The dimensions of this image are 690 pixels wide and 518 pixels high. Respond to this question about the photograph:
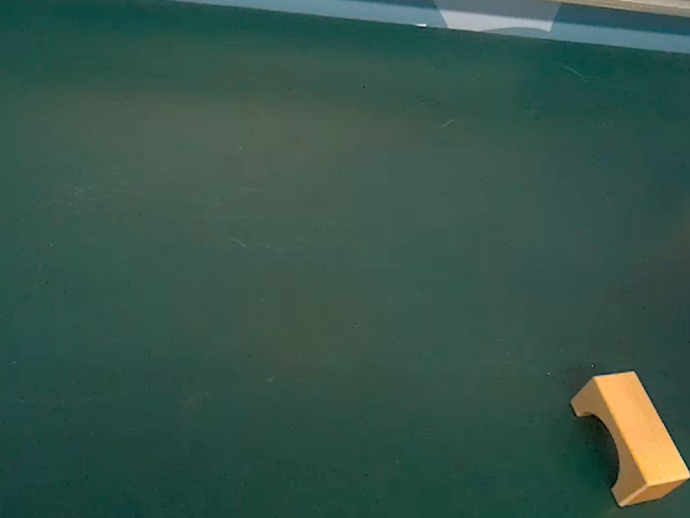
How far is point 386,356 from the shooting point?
0.375m

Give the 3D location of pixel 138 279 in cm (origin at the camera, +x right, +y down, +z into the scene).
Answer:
(-11.7, 1.0, 36.3)

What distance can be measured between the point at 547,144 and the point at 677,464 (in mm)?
269

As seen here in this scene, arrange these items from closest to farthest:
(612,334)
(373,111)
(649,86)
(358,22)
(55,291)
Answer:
(55,291) < (612,334) < (373,111) < (358,22) < (649,86)

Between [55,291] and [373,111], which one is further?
[373,111]

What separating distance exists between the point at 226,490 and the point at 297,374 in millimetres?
68

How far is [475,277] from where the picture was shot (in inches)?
16.82

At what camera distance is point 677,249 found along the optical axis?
498mm

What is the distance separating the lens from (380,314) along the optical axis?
39.0 centimetres

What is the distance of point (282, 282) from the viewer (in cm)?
38.5

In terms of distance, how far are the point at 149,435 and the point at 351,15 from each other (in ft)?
1.305

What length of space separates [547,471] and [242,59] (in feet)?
1.138

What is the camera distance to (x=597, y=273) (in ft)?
1.505

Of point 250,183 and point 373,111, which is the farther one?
point 373,111

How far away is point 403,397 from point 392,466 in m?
0.037

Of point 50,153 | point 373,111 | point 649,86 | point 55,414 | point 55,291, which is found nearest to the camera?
point 55,414

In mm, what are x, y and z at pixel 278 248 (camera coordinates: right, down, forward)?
(-42, -6, 400)

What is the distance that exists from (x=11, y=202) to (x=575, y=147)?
0.430 meters

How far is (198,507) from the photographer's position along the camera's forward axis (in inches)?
11.96

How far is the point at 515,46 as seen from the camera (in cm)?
61.7

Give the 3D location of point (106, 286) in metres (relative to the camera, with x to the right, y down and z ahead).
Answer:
(-0.132, 0.013, 0.355)

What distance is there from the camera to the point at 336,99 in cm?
49.9

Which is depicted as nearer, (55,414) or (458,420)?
(55,414)
